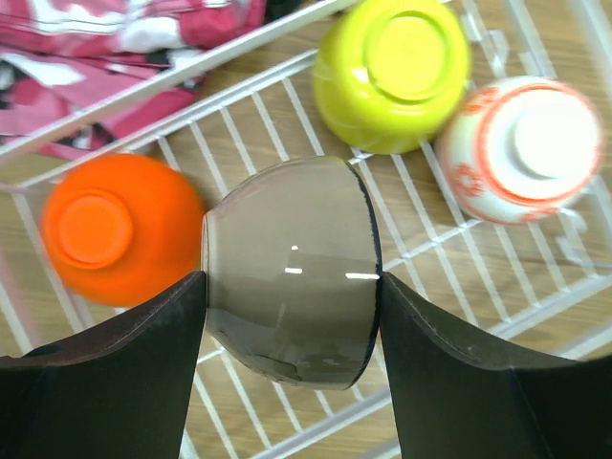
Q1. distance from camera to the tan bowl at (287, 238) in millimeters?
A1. 136 mm

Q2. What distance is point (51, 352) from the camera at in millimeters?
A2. 74 mm

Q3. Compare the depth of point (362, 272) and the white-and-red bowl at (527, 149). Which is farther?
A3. the white-and-red bowl at (527, 149)

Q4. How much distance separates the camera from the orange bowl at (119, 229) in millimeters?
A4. 224 mm

